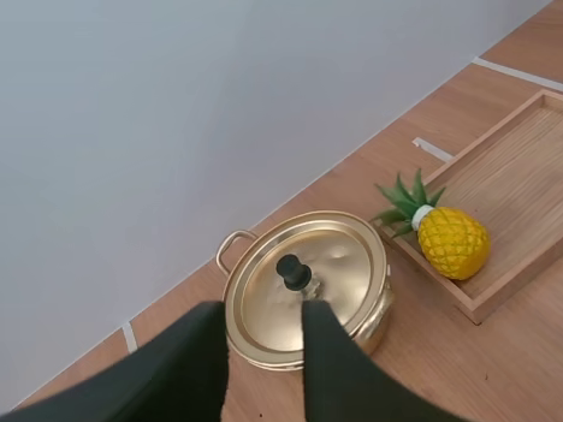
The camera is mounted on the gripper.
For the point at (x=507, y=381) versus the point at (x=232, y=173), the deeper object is the point at (x=232, y=173).
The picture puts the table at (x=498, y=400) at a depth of 14.1 inches.
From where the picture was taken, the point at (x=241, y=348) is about 16.5 inches away.
